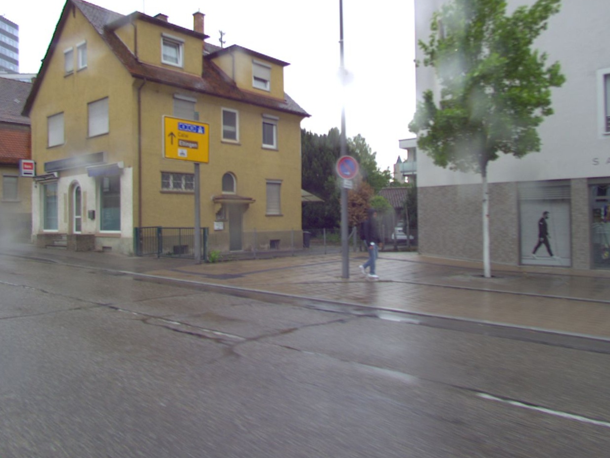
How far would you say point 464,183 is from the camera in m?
18.2

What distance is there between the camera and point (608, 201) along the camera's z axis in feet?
51.4

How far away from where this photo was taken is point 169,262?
1715 cm

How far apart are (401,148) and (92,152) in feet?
126

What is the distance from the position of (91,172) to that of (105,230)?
2370mm

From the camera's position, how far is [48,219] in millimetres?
23986

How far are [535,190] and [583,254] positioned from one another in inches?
95.7

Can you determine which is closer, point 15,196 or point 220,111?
point 220,111

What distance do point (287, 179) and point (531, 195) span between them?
39.4ft

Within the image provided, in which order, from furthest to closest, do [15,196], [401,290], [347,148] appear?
[347,148] > [15,196] > [401,290]

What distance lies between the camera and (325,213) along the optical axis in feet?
115

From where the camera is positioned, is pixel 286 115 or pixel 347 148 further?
pixel 347 148

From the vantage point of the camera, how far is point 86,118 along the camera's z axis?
66.9 ft

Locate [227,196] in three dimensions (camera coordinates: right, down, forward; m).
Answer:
(-3.51, -1.41, 22.08)

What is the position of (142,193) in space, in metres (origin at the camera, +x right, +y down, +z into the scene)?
(-6.22, -1.32, 18.65)

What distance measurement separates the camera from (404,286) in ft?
39.6

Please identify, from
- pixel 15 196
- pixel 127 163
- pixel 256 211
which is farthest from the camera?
pixel 15 196

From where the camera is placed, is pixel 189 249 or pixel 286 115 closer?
pixel 189 249

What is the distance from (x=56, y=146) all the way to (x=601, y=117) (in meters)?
21.8

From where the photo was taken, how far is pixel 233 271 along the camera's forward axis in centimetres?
1469

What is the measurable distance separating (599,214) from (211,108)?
49.7ft

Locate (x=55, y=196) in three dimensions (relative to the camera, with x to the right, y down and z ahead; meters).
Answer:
(-12.67, -1.59, 24.53)

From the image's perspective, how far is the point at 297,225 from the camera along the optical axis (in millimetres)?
25890
